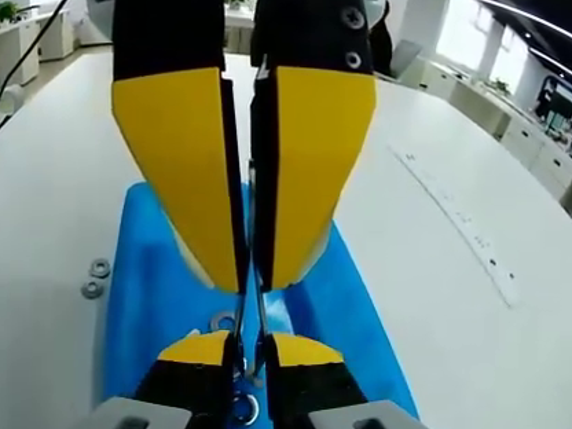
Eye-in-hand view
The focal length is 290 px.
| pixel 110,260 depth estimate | 17.1cm. |
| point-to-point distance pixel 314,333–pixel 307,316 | 1.2cm. |
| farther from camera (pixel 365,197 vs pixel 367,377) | Pixel 365,197. |
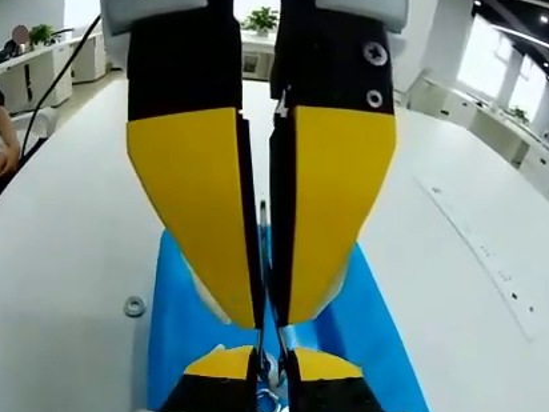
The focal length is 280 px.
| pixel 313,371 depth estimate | 8.1cm. |
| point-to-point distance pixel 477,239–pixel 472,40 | 496.1cm. |
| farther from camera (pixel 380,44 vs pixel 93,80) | Pixel 93,80. |
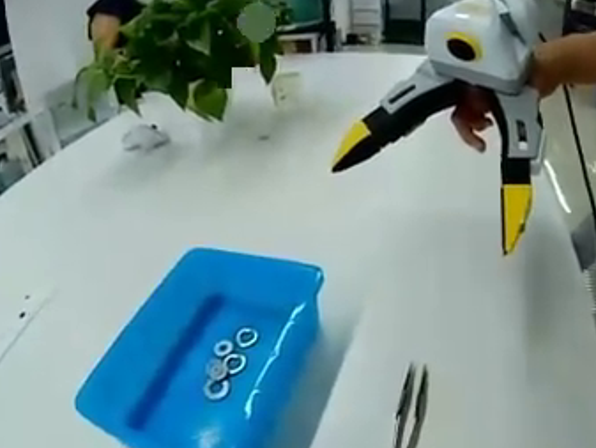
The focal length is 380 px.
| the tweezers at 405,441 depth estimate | 19.7cm. |
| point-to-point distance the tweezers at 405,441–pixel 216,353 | 15.5cm. |
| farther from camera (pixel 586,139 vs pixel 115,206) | Pixel 586,139. |
